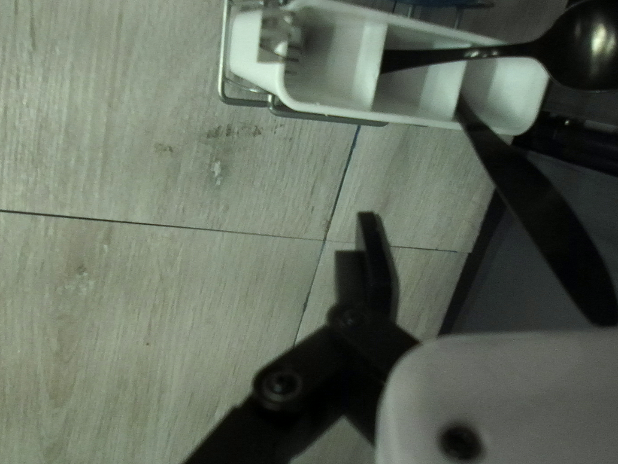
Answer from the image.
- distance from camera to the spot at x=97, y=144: 265 mm
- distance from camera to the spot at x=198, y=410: 370 mm
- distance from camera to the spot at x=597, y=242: 415 mm
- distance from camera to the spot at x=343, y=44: 198 mm
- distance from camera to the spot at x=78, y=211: 275 mm
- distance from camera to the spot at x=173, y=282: 318 mm
